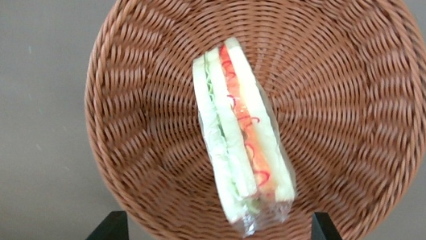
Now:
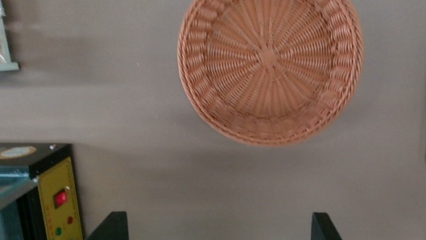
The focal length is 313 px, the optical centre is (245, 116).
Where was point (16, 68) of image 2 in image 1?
out of view
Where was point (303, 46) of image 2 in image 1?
[321, 109]
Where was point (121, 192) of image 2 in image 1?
out of view
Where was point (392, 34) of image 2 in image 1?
out of view
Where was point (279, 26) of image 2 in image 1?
[290, 63]
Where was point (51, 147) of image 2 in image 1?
out of view
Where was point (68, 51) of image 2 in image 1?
out of view
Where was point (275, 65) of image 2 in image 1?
hidden
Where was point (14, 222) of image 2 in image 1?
out of view
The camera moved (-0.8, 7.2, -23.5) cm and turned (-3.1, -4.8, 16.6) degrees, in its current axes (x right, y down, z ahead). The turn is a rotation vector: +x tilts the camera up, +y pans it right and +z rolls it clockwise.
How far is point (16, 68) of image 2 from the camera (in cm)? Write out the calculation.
Same point in image 1: out of view, so can't triangulate
Depth ≈ 55.6 cm
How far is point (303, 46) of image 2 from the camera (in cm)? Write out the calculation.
Same point in image 1: (321, 109)
Lens distortion: small
Without the rotation = (321, 109) rotated by (3.1, 4.8, -16.6) degrees = (342, 66)
Shift in x = 342 - 303 = 39 px
Pixels from centre = 342 - 245 = 97 px
Depth = (focal length * move right - pixels from centre * move ahead) / shift = (313 * (-0.8) - 97 * (-23.5)) / 39 = (-250.4 - (-2279.5)) / 39 = 2029.1 / 39 = 52.0 cm
